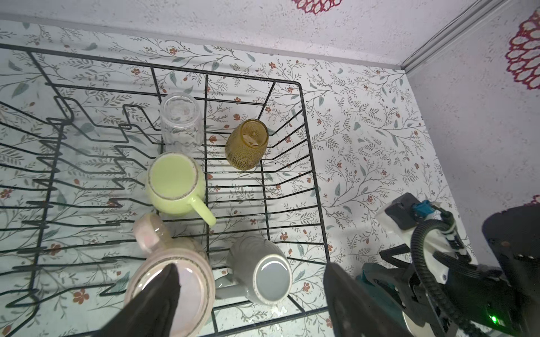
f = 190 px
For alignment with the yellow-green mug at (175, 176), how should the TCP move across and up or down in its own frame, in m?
Aligning the claw with the yellow-green mug at (175, 176) in the tool frame takes 0.092m to the left and 0.024m down.
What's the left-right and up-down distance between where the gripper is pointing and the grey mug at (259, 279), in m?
0.009m to the right and 0.126m down, then it's aligned.
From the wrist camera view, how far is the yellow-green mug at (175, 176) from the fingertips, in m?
It's 0.168m.
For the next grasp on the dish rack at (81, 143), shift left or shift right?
My answer: left.
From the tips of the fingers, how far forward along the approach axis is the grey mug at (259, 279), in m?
Still 0.085m.
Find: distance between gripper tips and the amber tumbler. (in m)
Approximately 0.218m.
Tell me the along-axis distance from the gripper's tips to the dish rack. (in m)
About 0.251m, forward only.
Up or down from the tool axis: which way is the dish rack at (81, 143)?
To aim directly at the dish rack at (81, 143), the end effector must shift, in its own frame, down.
